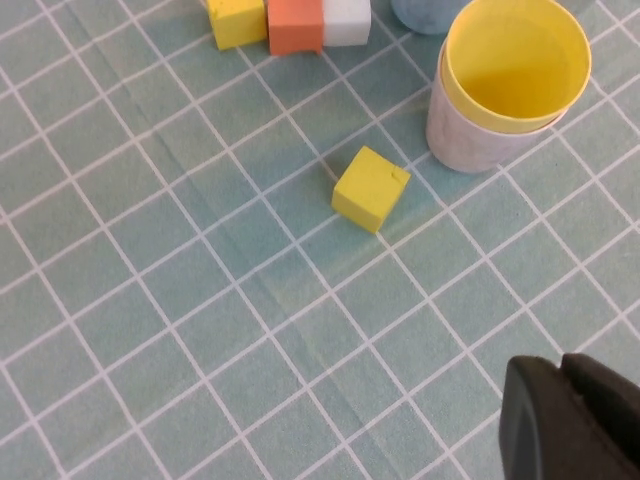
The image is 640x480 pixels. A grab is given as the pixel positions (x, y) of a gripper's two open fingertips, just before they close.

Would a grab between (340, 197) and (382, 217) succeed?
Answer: No

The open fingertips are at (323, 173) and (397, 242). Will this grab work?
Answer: Yes

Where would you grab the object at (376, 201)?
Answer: [[330, 174], [405, 220]]

